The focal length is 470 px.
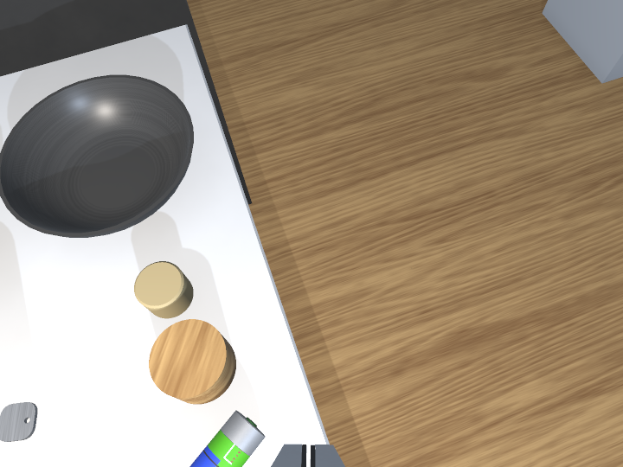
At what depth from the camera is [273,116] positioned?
128.3cm

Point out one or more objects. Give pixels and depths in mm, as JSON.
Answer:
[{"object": "bowl", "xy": [96, 156], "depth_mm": 425}, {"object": "battery", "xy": [231, 444], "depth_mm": 294}, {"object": "key", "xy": [17, 421], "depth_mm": 328}, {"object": "cylinder", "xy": [192, 361], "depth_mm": 309}]

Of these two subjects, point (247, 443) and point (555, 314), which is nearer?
point (247, 443)

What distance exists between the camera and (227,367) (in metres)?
0.314

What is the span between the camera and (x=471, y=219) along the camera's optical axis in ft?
3.666

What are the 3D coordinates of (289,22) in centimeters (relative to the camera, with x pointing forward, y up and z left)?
(144.3, 64.9, 6.8)

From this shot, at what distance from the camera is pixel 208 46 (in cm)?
141.4

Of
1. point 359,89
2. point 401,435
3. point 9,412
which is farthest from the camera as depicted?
point 359,89

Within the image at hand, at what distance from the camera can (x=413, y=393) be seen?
0.951 m

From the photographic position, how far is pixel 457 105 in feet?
4.163

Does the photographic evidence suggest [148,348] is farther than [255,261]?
No

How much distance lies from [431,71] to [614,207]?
590mm

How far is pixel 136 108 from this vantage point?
0.425 metres

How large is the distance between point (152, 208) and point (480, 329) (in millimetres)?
837

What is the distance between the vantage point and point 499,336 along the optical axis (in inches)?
39.08

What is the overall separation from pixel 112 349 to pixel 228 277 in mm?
100

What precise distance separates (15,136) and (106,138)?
72 mm

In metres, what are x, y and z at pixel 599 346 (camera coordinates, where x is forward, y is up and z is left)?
(0.974, -0.234, -0.596)
